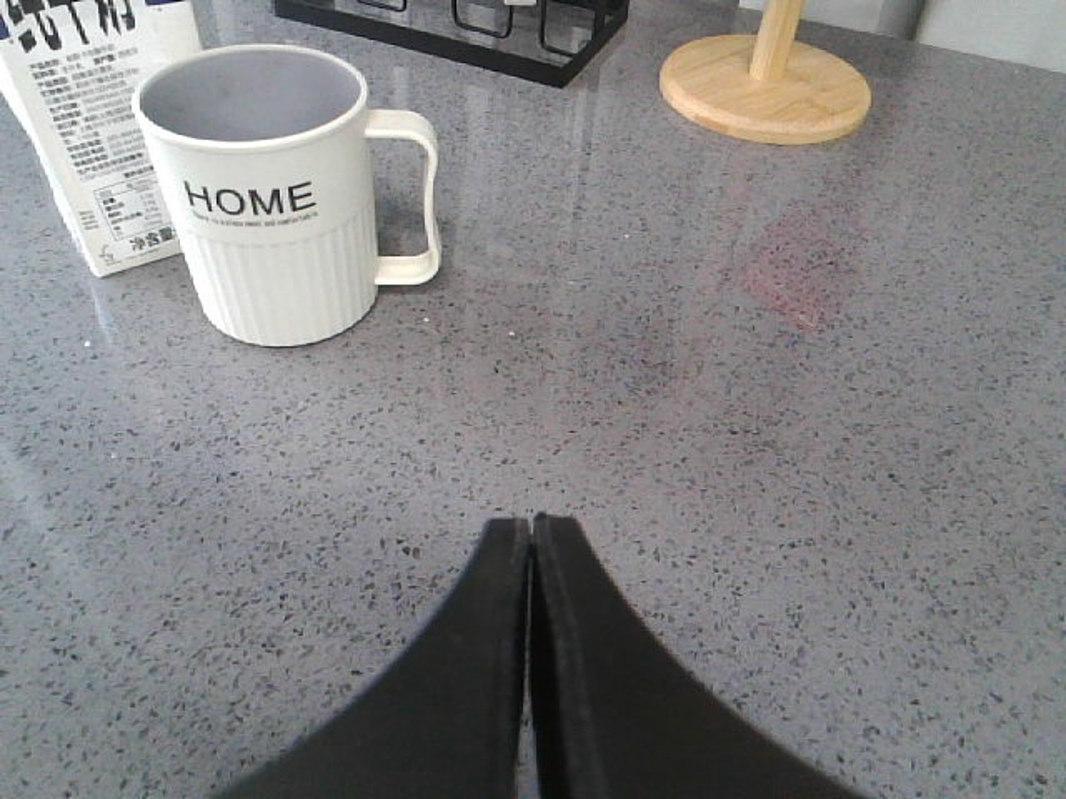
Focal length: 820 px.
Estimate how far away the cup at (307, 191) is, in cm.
32.5
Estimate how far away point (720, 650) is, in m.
0.259
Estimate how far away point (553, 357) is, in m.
0.351
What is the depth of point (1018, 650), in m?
0.266
